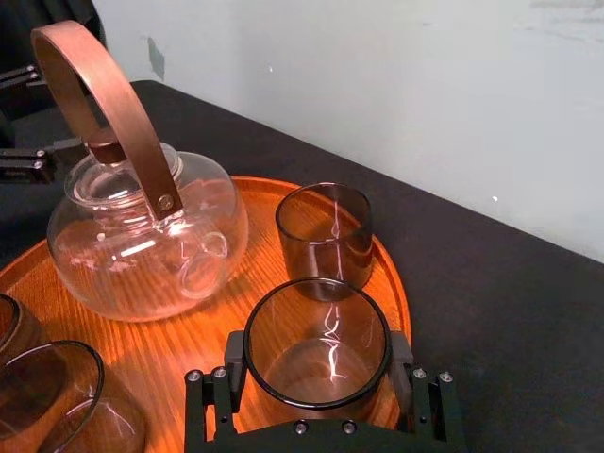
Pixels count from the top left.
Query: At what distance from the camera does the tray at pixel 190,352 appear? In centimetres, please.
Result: 25.3
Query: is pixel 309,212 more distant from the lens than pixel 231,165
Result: no
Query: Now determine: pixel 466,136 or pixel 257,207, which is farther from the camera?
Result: pixel 257,207
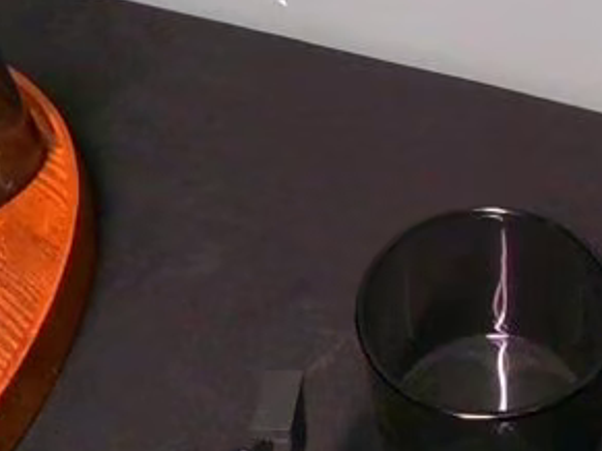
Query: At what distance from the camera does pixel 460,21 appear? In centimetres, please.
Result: 35.6
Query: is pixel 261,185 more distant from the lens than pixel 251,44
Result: no
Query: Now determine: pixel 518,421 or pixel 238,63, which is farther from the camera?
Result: pixel 238,63
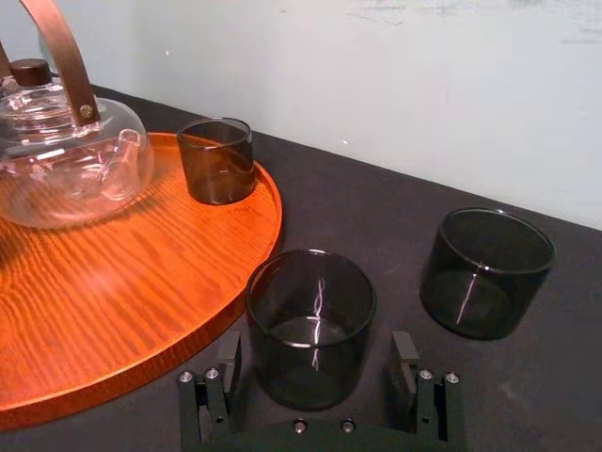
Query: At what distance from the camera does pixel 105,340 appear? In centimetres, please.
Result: 22.7
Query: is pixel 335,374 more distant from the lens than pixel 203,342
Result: no
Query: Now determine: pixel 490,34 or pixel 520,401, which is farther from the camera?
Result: pixel 490,34
